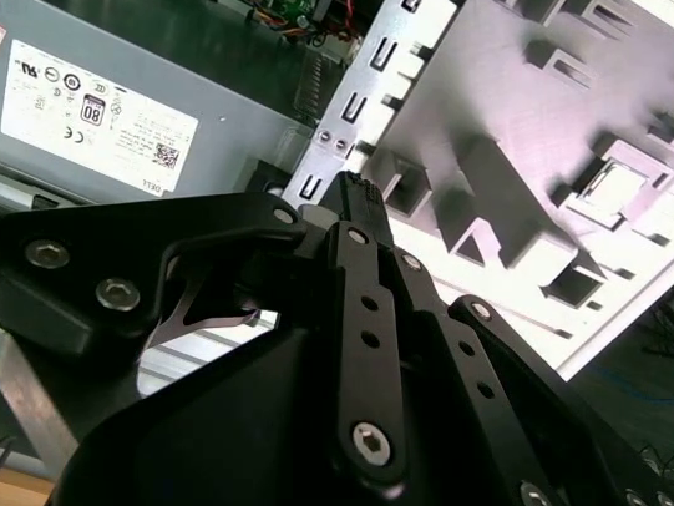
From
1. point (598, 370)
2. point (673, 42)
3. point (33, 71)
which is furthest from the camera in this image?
point (598, 370)

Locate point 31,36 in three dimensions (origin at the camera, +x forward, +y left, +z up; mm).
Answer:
(182, 119, 84)

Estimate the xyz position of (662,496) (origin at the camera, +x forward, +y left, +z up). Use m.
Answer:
(0.084, -0.053, -0.040)

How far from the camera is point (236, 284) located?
0.111 metres

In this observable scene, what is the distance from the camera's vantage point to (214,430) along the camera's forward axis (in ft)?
0.213

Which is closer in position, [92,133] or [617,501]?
[617,501]

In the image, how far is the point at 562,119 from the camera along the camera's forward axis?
36.0cm

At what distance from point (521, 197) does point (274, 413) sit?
0.254 m

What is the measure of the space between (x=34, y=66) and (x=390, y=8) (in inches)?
5.60

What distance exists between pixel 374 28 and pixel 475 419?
0.453 ft

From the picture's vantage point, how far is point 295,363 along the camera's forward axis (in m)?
0.084

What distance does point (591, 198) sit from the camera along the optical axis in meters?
0.384

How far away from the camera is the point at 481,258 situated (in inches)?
15.28

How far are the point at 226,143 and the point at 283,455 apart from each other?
0.164 meters

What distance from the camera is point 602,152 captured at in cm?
36.6

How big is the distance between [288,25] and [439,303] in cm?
25.7

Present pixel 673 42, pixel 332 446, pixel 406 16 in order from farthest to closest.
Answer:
pixel 673 42, pixel 406 16, pixel 332 446

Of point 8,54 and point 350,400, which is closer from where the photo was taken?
point 350,400

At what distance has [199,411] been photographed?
6.6 cm

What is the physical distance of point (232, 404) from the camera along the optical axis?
7.0 cm

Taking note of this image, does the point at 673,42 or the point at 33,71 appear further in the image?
the point at 673,42

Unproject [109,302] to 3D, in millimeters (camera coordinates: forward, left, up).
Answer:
(72, 34, -7)

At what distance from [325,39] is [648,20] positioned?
0.692ft
